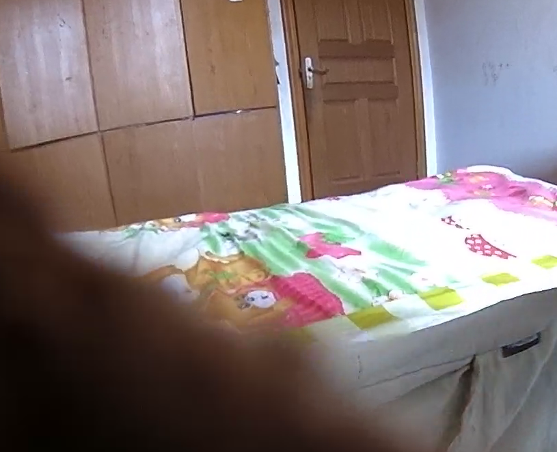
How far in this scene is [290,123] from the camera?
3018 mm

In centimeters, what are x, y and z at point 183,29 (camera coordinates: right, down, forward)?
(-40.8, -90.9, 217.9)

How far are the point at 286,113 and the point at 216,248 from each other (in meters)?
2.162

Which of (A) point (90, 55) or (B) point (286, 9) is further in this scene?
(B) point (286, 9)

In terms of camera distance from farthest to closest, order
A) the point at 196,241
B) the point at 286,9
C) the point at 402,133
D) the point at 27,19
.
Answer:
the point at 402,133
the point at 286,9
the point at 27,19
the point at 196,241

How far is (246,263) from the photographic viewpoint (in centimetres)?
86.5

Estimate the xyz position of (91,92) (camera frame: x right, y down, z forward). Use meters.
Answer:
(-0.800, -0.612, 2.095)

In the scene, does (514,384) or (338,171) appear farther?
(338,171)

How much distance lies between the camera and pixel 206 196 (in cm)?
238.3

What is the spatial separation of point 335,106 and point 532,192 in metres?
1.988

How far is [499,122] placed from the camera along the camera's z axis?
2.754m

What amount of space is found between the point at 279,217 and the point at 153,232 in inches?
11.48

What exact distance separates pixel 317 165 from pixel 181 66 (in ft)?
3.900

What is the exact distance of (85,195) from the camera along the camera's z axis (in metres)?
2.176

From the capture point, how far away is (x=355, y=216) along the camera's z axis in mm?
1083

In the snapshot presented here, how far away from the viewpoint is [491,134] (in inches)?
111.62

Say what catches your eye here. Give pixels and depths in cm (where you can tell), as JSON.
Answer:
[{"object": "wooden wardrobe", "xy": [98, 17], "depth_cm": 203.7}, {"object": "pants", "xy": [542, 405]}]

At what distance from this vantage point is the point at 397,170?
10.991 ft
